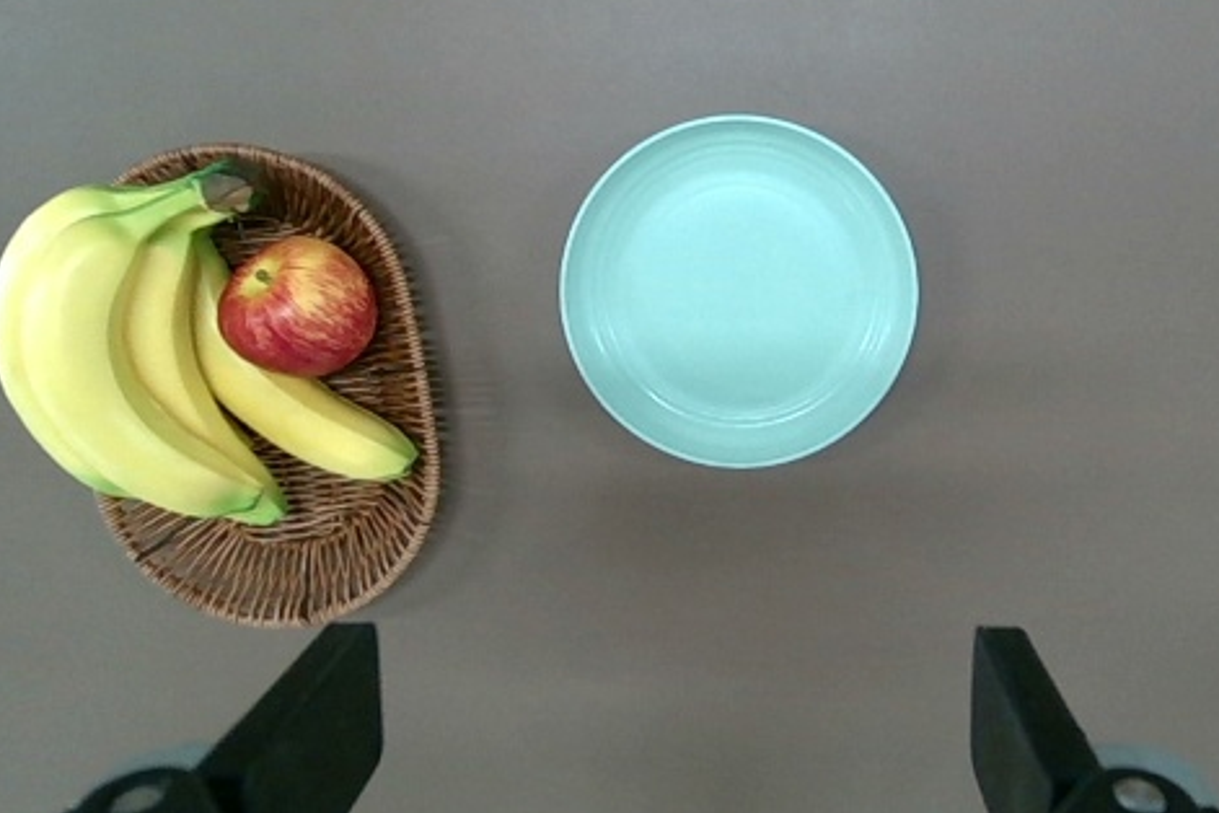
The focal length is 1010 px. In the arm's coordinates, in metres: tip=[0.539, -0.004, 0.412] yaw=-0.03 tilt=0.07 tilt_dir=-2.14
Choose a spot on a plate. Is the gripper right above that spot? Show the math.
Plate: pixel (738, 257)
Where the gripper would land: (753, 267)
Offset right in the image ≈ -0.007 m
Offset up in the image ≈ 0.006 m
Image right, in the arm's axes = (cos(yaw), sin(yaw)) = (cos(-0.03), sin(-0.03)) = (1.000, -0.030)
Image up, in the arm's axes = (-sin(yaw), cos(yaw)) = (0.030, 1.000)
Move = offset right × image right + offset up × image up = -0.007 × (1.000, -0.030) + 0.006 × (0.030, 1.000) = (-0.007, 0.006) m
Target = tip + move = (0.539, -0.004) + (-0.007, 0.006) = (0.532, 0.002) m
Length of the move = √((-0.007)² + 0.006²) = 0.009 m
Lined up (within 0.02 m)? 0.009 < 0.02, so yes
